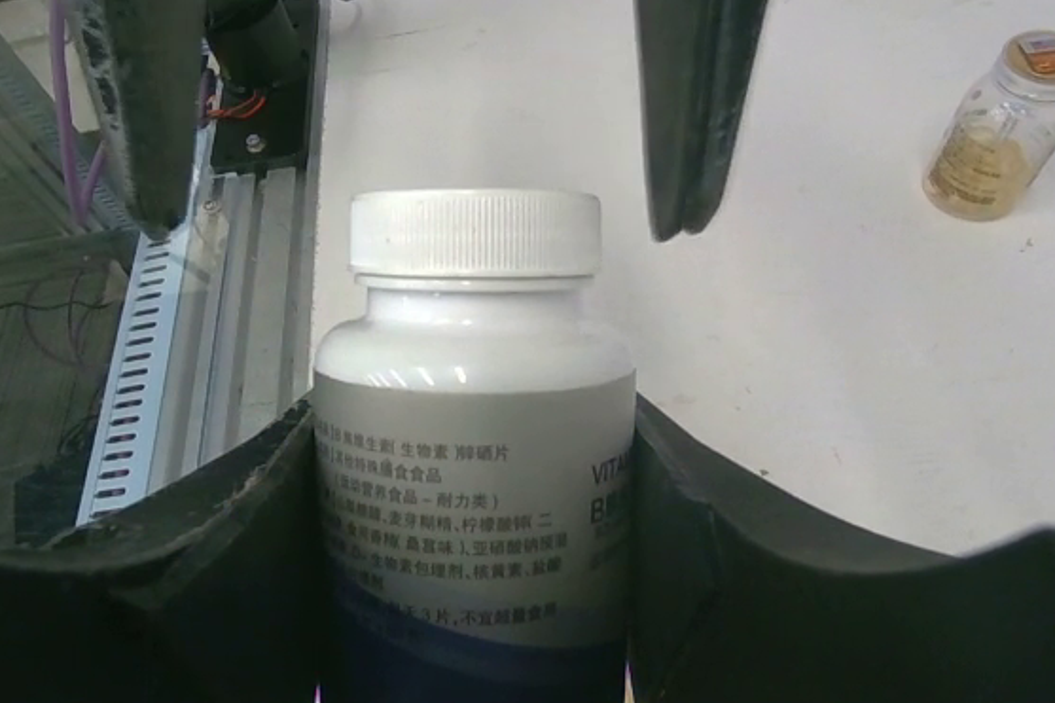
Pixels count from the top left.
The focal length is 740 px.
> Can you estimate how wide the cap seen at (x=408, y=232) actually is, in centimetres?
around 1.1 cm
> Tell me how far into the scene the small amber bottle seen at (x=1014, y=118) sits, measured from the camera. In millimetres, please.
around 365 mm
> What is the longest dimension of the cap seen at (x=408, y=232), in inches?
around 1.4 in
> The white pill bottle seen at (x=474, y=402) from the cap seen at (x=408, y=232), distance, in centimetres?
around 2.5 cm
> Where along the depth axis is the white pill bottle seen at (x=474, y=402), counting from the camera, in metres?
around 0.094 m
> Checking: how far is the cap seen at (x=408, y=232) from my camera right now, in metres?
around 0.100 m
